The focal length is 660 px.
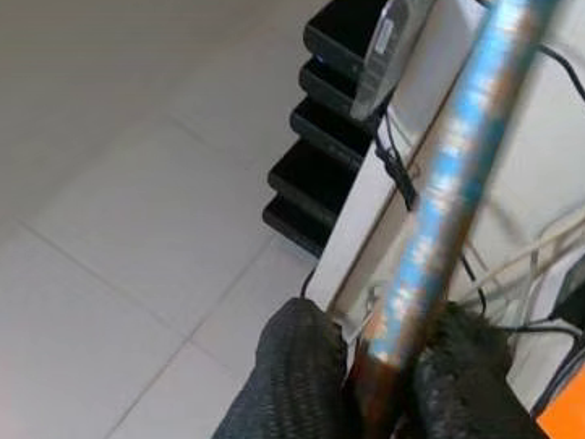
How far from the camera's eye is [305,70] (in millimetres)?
677

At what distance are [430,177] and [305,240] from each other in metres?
0.789

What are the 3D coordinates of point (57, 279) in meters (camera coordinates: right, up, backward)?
(-0.321, -0.084, -0.894)

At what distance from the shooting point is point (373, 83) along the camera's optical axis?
492 millimetres

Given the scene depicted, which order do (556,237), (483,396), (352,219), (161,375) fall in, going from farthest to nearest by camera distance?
(161,375) → (352,219) → (556,237) → (483,396)

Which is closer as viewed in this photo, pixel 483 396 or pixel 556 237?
pixel 483 396

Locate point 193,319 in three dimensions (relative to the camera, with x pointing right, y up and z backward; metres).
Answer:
(-0.135, -0.139, -0.883)

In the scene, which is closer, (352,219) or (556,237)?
(556,237)

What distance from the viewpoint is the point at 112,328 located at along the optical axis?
86.9 centimetres

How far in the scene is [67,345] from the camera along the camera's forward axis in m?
0.854

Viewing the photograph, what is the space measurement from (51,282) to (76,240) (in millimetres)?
69

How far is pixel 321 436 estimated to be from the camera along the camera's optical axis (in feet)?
0.209

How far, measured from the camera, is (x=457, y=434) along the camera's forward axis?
64mm

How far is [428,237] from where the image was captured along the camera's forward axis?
7.7cm

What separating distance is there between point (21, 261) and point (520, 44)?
36.26 inches

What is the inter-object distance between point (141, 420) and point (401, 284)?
31.69 inches

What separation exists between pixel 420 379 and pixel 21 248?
922mm

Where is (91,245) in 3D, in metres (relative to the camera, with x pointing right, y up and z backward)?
(-0.281, -0.039, -0.920)

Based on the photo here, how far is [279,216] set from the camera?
872mm

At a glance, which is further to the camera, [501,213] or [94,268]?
[94,268]

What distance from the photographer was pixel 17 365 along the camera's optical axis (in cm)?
83.9

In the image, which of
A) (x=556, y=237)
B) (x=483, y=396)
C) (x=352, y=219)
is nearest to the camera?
(x=483, y=396)

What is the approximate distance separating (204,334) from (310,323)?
0.812m
